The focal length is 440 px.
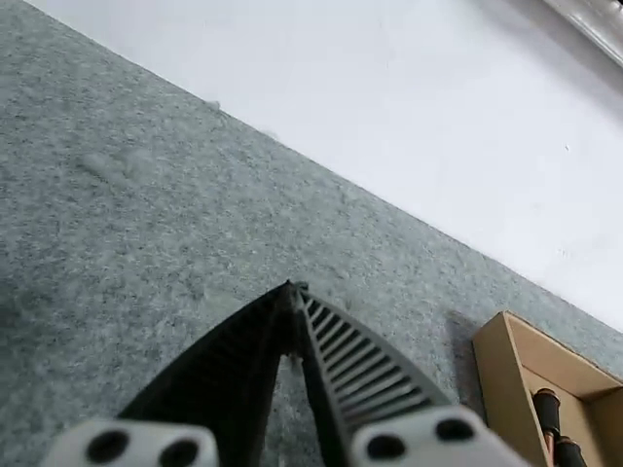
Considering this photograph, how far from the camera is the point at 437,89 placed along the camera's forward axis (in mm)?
425

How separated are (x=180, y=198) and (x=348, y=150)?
0.693 feet

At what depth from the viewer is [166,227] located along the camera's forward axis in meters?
0.288

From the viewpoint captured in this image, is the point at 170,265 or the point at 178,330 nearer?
the point at 178,330

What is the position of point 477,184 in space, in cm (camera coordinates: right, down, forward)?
(18.4, -5.5, 48.9)

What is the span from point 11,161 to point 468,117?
38.8 centimetres

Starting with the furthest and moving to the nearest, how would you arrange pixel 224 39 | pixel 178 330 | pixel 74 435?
1. pixel 224 39
2. pixel 178 330
3. pixel 74 435

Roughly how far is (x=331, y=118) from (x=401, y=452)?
402 millimetres

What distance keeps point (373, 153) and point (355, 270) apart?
155 mm

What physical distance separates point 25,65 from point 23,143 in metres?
0.092

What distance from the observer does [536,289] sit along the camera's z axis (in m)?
0.562

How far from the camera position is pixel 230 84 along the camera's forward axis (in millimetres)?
424

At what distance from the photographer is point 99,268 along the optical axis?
24.0 centimetres

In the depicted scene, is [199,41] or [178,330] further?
[199,41]

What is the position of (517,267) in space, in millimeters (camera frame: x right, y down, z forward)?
(263, 42, 562)

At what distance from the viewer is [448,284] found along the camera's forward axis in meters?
0.443

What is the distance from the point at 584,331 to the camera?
55.2 centimetres

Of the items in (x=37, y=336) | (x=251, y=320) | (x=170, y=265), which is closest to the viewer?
(x=251, y=320)

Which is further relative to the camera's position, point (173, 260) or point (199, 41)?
point (199, 41)

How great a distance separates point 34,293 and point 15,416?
0.060 metres

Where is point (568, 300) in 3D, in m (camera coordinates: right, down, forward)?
(0.347, 0.090, 0.597)

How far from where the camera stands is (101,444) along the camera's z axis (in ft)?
0.236

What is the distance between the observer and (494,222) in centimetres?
52.1
